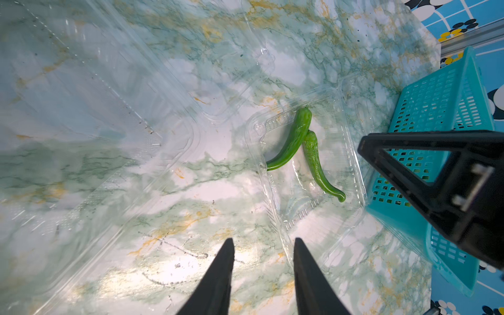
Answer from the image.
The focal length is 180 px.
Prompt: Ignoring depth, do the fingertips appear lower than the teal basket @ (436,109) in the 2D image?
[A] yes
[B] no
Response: [A] yes

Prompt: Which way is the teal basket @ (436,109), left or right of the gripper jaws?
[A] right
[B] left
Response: [A] right

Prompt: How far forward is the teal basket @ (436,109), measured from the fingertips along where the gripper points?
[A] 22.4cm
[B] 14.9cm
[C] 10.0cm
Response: [A] 22.4cm

